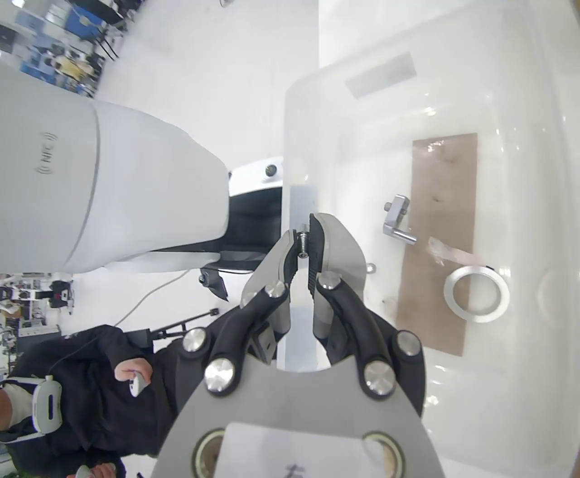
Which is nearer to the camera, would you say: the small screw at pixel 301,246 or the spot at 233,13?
Looks like the small screw at pixel 301,246.
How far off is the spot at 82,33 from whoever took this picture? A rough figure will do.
Approximately 2.42m.
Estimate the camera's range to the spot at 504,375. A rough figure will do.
Approximately 0.18m.
